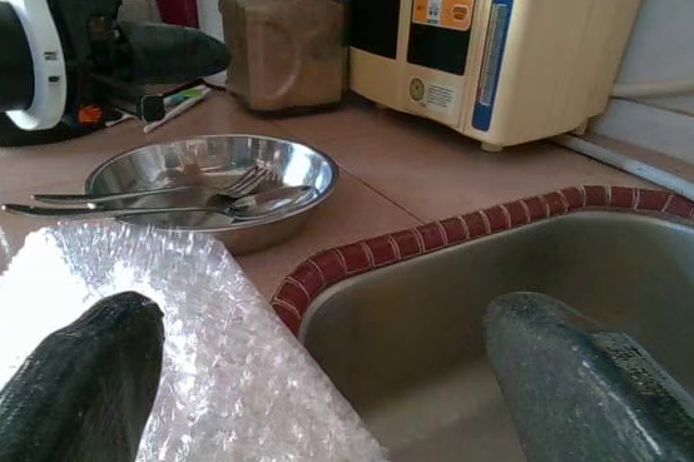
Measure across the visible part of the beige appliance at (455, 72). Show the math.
True span ≈ 24.1 cm
Endpoints: (350, 72), (615, 72)
Span in pixels = 615 − 350 = 265 px
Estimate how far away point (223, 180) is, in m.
0.36
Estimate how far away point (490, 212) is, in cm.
34.4
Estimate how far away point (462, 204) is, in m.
0.35
